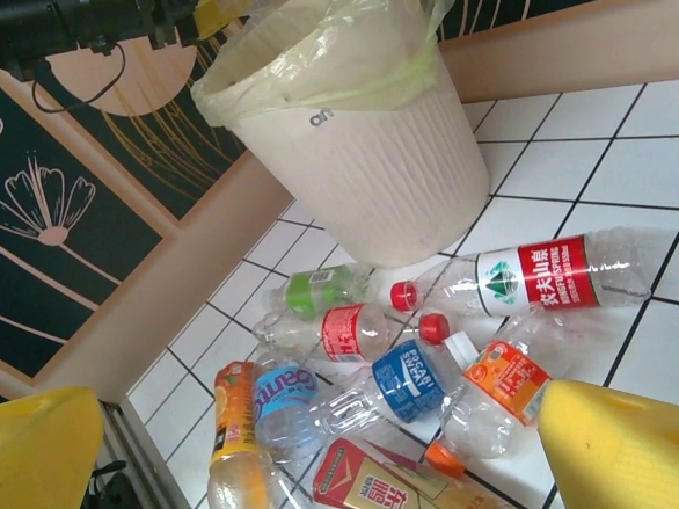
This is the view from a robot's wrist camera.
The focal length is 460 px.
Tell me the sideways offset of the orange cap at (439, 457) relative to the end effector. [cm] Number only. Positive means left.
-9.9
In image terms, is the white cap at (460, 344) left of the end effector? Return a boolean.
false
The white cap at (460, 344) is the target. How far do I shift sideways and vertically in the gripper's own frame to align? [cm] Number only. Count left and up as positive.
[-12.9, -18.8]
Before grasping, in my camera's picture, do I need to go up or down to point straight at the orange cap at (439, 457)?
down
